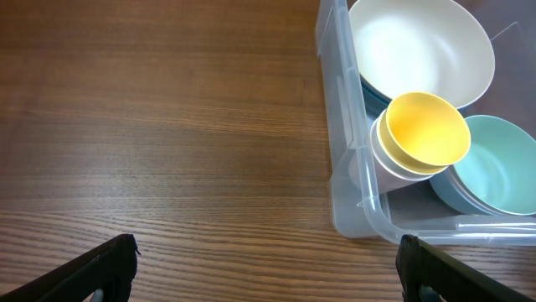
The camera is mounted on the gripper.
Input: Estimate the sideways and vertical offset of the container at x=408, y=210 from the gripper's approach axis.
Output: right 18 centimetres, then down 14 centimetres
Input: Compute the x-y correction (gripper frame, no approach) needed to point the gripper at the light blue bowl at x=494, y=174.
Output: right 29 centimetres, then down 10 centimetres
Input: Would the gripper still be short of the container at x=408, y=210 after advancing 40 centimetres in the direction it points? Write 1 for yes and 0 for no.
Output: 0
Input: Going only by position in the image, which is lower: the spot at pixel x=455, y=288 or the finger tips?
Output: the spot at pixel x=455, y=288
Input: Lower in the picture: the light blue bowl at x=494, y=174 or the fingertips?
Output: the fingertips
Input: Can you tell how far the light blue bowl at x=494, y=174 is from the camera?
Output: 34 centimetres
